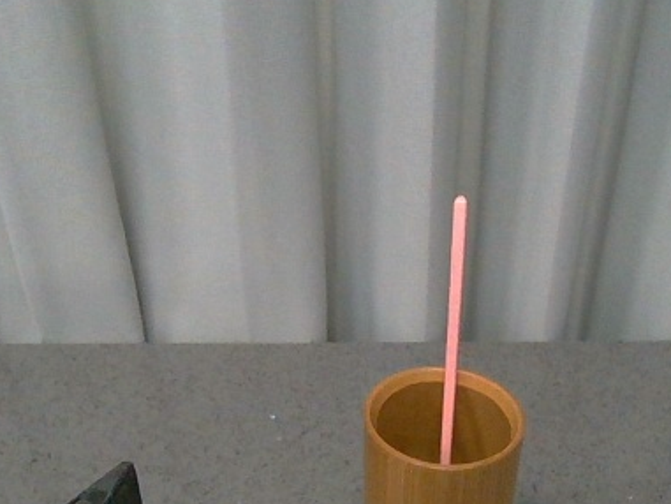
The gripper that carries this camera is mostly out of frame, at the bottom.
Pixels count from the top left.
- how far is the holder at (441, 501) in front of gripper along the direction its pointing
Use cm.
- Depth-wise, along the approach, the holder at (441, 501) lies in front of the fingers by 17.1 centimetres.
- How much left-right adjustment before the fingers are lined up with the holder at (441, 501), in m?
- Lining my fingers up with the holder at (441, 501) takes a sideways move of 0.031 metres to the right.
